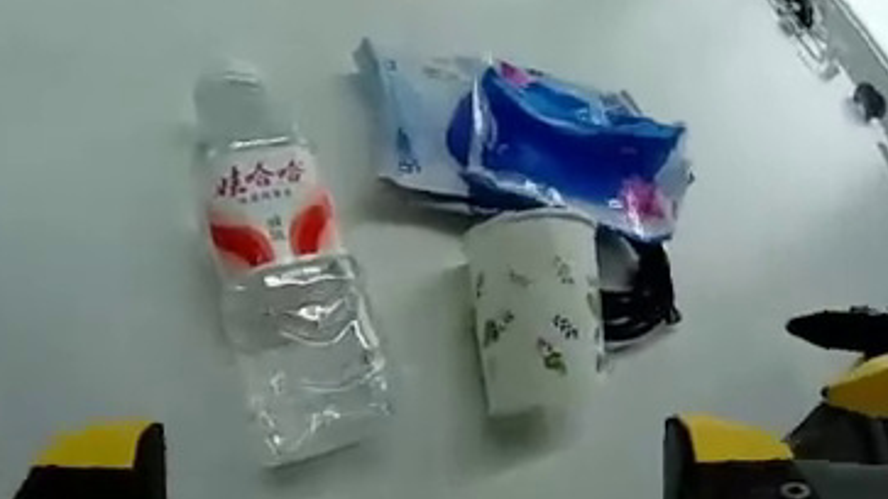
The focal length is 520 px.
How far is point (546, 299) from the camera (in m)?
0.198
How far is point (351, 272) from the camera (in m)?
0.182
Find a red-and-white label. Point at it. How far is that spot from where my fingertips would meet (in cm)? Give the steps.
Where the fingertips would meet: at (405, 398), depth ≈ 12.4 cm
Red-and-white label: at (270, 209), depth ≈ 17.7 cm
Ahead = object depth - fingertip depth = 17.7 - 12.4 = 5.3 cm
Right of the fingertips ≈ -4.9 cm
Down from the fingertips ≈ -4.7 cm
Total distance = √(ahead² + right² + down²) = √(5.3² + (-4.9)² + (-4.7)²) = 8.6 cm
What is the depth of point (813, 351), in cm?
36.0
